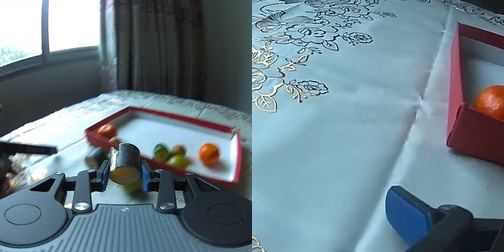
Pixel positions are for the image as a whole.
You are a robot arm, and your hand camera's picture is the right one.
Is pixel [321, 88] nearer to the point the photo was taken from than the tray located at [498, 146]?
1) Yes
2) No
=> 2
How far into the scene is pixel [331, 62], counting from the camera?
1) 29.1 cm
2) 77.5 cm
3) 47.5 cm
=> 1
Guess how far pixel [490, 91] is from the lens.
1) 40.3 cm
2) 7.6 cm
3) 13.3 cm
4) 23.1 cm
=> 4
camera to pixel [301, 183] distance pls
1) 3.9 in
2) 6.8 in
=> 2
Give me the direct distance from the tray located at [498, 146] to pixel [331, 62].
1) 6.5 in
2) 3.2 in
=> 1
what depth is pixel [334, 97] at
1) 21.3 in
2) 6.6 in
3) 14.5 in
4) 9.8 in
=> 4
